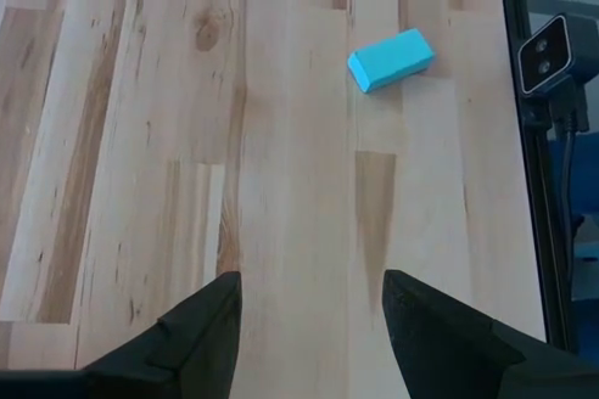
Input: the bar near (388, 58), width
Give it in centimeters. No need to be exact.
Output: 3
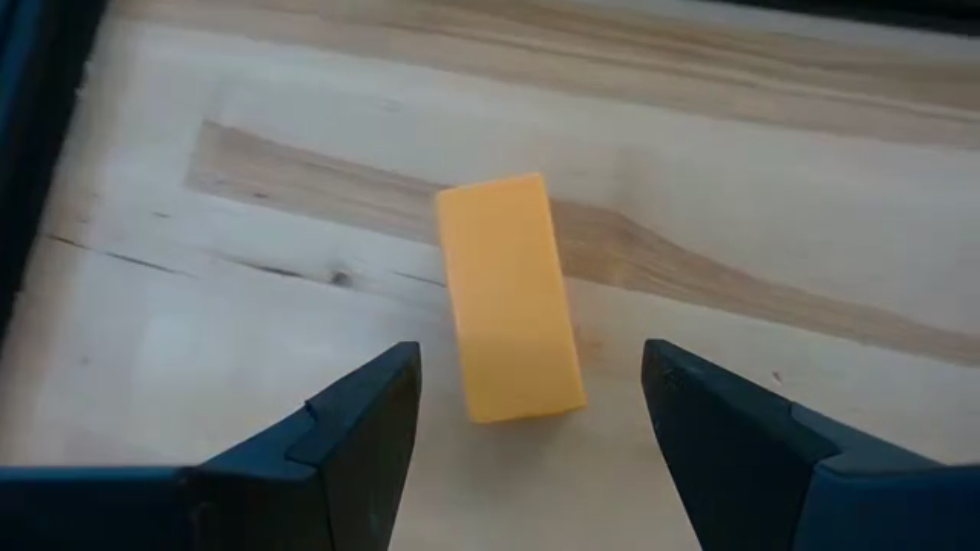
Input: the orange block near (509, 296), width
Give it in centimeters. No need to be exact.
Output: 3
